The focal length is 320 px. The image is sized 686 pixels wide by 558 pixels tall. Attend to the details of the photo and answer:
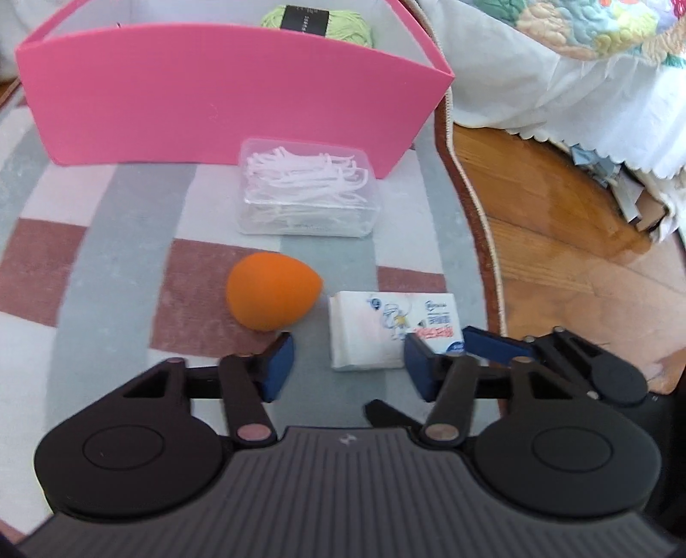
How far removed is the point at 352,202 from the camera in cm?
20.0

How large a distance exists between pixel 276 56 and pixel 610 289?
48.2cm

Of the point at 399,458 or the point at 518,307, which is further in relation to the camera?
the point at 518,307

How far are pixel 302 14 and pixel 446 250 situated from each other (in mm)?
249

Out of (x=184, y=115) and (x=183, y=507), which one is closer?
(x=183, y=507)

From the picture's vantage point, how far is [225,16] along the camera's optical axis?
247 millimetres

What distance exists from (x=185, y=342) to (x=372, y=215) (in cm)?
13.7

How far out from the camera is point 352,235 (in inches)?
8.40

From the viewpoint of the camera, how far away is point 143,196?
17.8cm

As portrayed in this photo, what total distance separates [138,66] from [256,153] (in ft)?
0.32

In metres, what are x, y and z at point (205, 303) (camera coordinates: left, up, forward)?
(0.076, -0.021, 0.163)

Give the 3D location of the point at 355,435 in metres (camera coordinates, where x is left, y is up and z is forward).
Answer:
(-0.002, -0.036, 0.060)

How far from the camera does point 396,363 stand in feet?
0.54

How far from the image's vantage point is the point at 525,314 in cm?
24.8

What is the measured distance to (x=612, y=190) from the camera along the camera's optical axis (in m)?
0.53

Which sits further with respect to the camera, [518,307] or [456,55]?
[456,55]

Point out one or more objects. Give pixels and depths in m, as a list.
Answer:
- rug (107, 266): 0.150 m
- tissue pack (392, 329): 0.169 m
- orange sponge (270, 296): 0.146 m

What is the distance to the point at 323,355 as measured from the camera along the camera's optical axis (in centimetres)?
17.2
